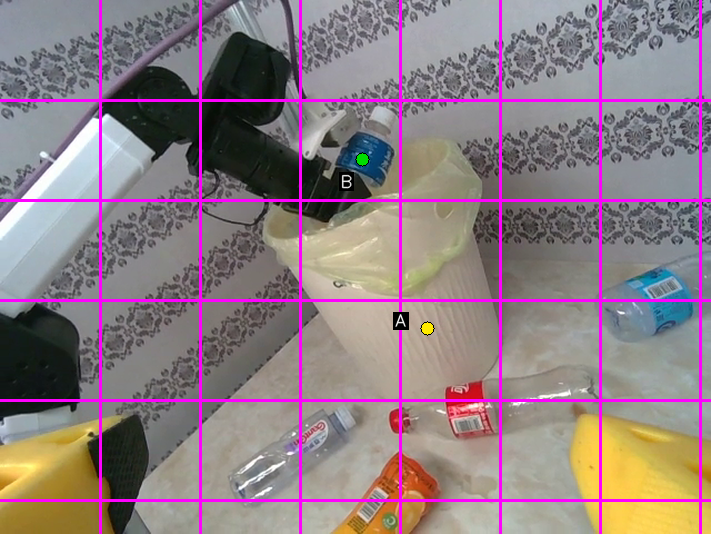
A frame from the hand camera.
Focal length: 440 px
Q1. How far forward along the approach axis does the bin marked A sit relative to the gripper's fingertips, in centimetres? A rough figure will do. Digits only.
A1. 38

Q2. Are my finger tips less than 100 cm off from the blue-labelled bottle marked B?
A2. yes

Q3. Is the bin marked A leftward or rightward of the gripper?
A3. right

